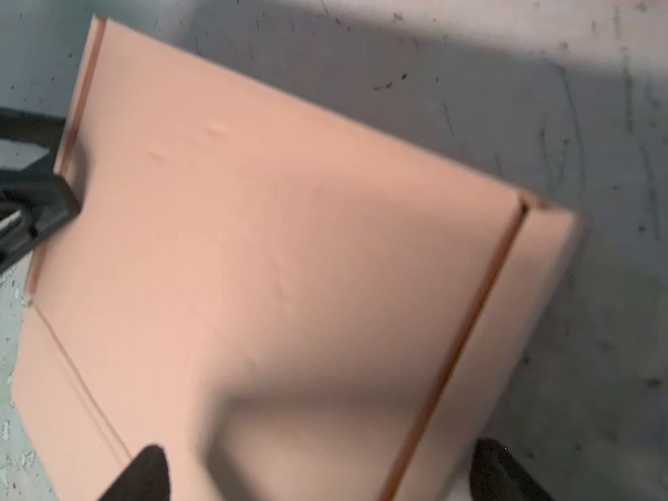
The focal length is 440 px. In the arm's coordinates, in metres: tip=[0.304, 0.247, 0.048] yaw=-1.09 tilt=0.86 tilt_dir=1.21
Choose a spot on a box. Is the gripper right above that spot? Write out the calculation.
Box: at (287, 245)
Going straight down, the gripper lands at: (308, 466)
Gap right in the picture ≈ -0.001 m
Gap up in the picture ≈ 0.043 m
Picture right, in the arm's axes = (cos(yaw), sin(yaw)) = (cos(-1.09), sin(-1.09)) = (0.462, -0.887)
Picture up, in the arm's axes = (-sin(yaw), cos(yaw)) = (0.887, 0.462)
Move = gap right × picture right + gap up × picture up = -0.001 × (0.462, -0.887) + 0.043 × (0.887, 0.462) = (0.038, 0.021) m
Goal = tip + move = (0.304, 0.247) + (0.038, 0.021) = (0.342, 0.268) m
Length of the move = √(0.038² + 0.021²) = 0.043 m
Lined up (within 0.02 m)? 0.043 ≥ 0.02, so no
